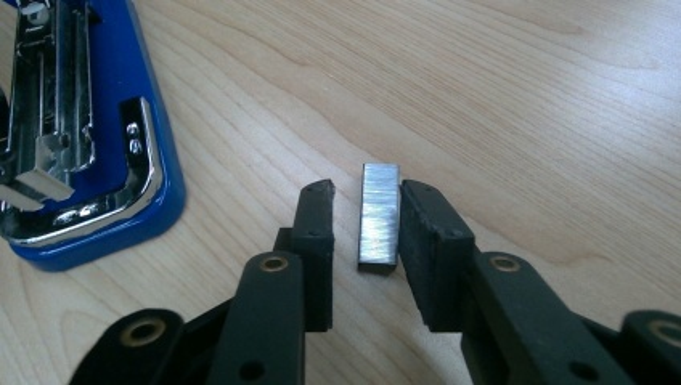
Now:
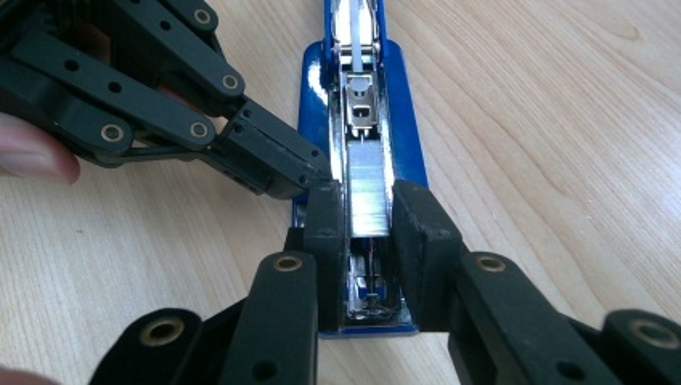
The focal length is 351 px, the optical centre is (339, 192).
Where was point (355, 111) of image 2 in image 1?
[27, 33]
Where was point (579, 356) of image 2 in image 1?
on the gripper
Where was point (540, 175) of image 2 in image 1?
[280, 57]
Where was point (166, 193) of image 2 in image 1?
out of view
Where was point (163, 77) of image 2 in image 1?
out of view
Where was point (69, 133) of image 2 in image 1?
out of view
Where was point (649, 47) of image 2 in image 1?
out of view
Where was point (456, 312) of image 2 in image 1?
on the gripper
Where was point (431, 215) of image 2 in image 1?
on the gripper
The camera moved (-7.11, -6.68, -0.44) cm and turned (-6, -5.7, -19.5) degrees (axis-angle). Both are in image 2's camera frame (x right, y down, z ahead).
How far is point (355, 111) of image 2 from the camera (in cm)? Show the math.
In image 1: (27, 33)
Lens distortion: small
With the camera's turn undone = (27, 33) rotated by (6, 5.7, 19.5) degrees = (140, -91)
Parallax in x = 140 - 355 = -215 px
Pixels from centre = 140 - 339 = -199 px
Depth = (focal length * move right - pixels from centre * move ahead) / parallax = (351 * (-7.11) - (-199) * (-0.44)) / (-215) = (-2495.61 - 87.56) / (-215) = -2583.17 / (-215) = 12.0 cm
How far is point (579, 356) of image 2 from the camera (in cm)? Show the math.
In image 1: it moves with the camera, so can't triangulate
Depth by eye: about 4.6 cm
